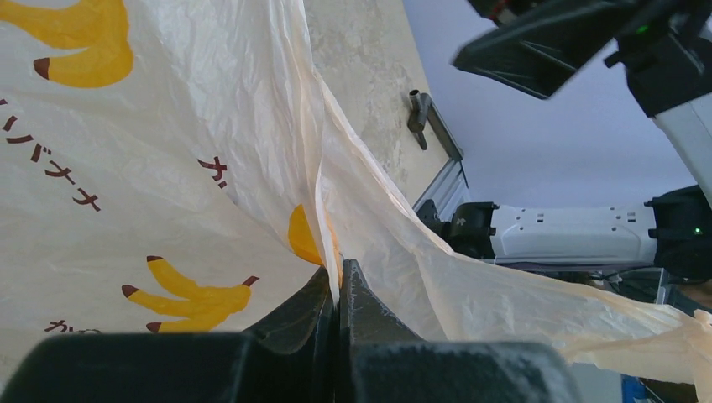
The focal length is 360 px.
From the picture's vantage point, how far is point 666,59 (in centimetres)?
27.1

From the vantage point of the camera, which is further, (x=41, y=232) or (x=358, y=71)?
(x=358, y=71)

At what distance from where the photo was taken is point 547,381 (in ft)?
0.101

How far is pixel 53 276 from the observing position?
0.812 feet

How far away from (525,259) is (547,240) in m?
0.046

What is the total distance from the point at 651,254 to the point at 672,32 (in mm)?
278

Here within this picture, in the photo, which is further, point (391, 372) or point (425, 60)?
point (425, 60)

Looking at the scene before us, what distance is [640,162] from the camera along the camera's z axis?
2.196 ft

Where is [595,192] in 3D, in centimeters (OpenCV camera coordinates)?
(48.1, -2.5, 73.5)

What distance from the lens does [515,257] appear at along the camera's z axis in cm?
52.3

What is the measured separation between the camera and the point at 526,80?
22.6 cm

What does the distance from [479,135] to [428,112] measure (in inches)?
5.66

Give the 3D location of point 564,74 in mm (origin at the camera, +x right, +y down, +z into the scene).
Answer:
(126, -81, 222)

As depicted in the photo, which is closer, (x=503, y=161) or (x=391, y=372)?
(x=391, y=372)

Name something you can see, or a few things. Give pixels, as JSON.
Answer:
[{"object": "plastic bag", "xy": [252, 151]}]

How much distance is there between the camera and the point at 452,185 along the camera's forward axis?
0.811 meters

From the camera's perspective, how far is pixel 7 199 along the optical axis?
232 millimetres

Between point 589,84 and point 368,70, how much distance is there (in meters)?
0.408
